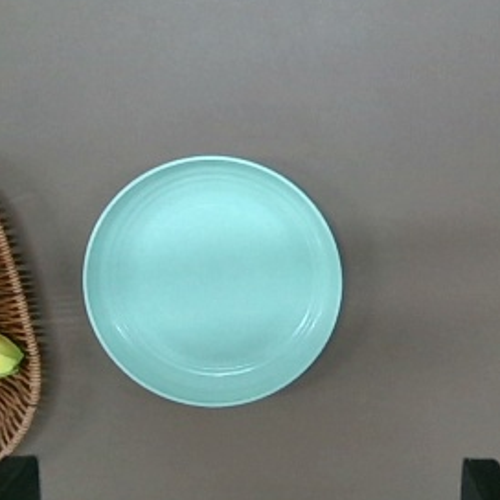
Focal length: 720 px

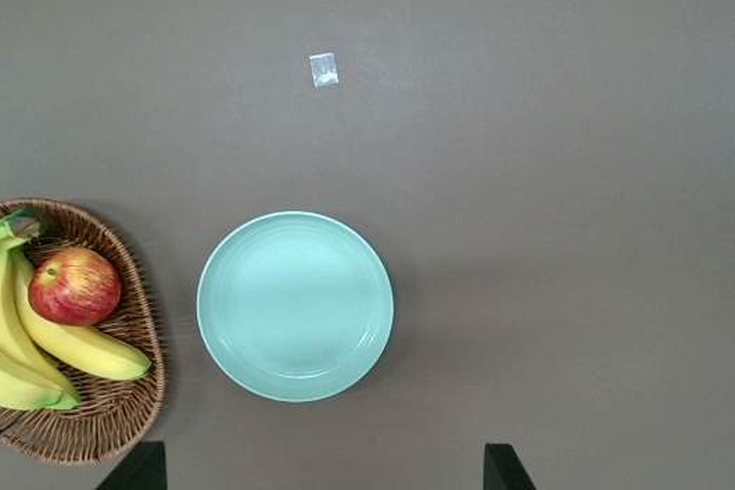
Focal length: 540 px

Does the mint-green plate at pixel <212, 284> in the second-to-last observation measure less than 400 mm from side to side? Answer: Yes.
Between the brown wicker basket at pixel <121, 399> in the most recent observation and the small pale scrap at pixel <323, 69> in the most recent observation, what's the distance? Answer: Just about 406 mm.
